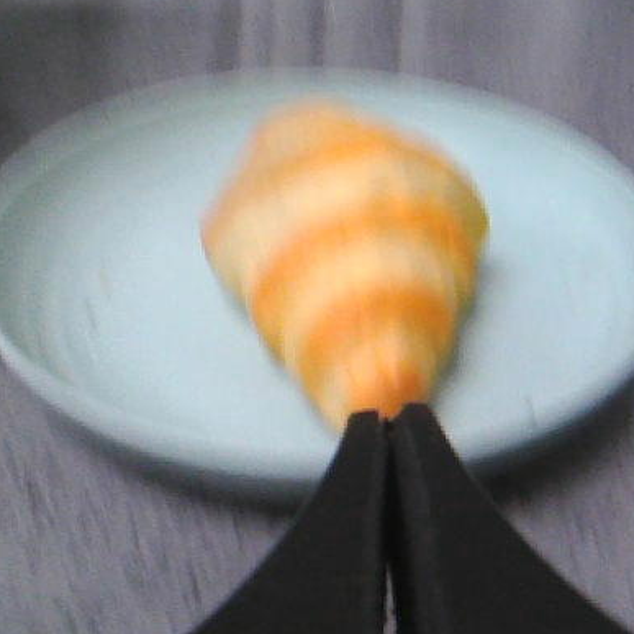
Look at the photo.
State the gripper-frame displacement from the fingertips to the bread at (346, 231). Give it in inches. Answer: Left: 0.5 inches; up: 0.1 inches; forward: 4.0 inches
